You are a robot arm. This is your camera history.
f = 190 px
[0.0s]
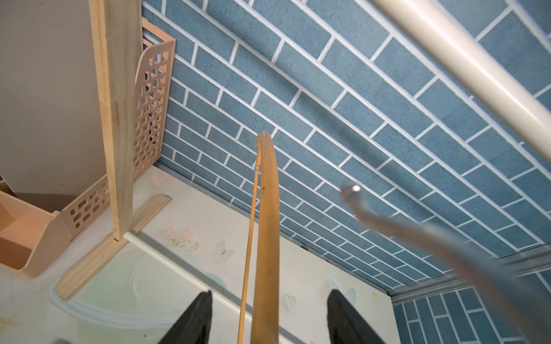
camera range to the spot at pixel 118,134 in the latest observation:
206 mm
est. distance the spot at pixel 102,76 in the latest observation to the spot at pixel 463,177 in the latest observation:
574 mm
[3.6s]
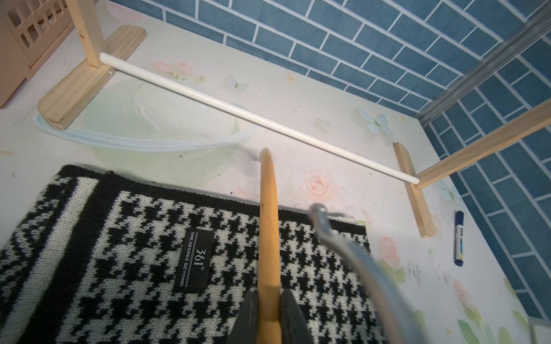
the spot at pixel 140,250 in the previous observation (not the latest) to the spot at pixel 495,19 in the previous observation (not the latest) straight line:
622 mm
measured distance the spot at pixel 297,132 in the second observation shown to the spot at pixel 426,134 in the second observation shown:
519 mm
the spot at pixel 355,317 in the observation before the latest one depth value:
71 mm
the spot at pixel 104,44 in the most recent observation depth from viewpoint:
260 mm
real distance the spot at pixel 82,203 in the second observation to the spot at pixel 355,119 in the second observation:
510 mm
